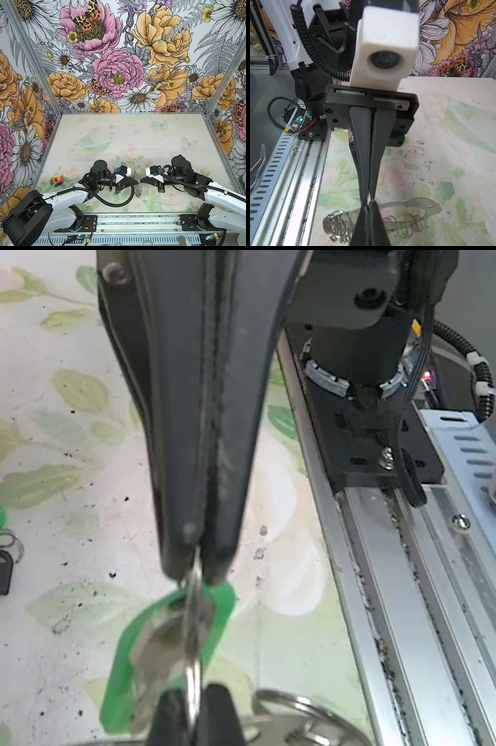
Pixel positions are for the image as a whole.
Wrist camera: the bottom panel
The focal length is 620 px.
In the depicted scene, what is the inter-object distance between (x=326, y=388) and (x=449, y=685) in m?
0.184

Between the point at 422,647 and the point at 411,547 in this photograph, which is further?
the point at 411,547

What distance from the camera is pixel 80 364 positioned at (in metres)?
0.426

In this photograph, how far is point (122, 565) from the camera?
31.9 centimetres

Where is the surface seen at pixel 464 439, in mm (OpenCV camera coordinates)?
(141, -40, 424)

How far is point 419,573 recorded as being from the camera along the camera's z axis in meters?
0.351

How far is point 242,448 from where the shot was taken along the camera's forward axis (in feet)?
0.297

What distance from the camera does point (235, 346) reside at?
9.1cm

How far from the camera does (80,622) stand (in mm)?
295

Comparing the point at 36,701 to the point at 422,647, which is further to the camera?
the point at 422,647

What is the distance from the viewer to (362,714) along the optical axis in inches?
11.39

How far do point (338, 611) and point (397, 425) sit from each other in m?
0.122

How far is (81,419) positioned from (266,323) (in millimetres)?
313

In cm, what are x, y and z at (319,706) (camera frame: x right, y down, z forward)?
(2.7, 7.7, 28.0)

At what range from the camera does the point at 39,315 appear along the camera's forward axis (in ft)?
1.509

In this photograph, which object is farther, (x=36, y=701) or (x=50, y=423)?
(x=50, y=423)

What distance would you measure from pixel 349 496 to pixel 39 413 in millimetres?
197

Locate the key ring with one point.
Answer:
(134,674)
